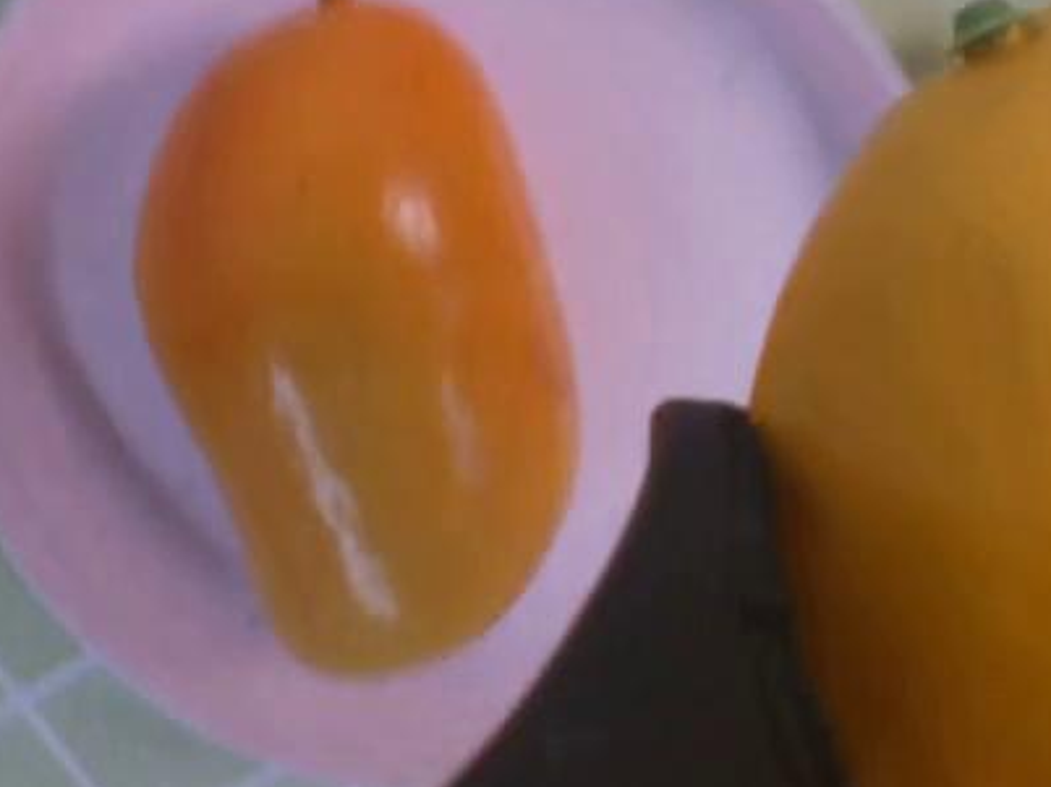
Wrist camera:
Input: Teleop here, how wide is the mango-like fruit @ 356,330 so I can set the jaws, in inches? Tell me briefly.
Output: Maybe 2.4 inches.
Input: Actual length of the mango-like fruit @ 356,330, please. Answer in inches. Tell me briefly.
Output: That's around 4.0 inches.
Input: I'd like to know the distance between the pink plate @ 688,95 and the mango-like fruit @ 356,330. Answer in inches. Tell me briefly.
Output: Straight line: 2.9 inches.
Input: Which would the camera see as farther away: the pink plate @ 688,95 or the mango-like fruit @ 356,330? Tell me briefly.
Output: The pink plate is the more distant one.
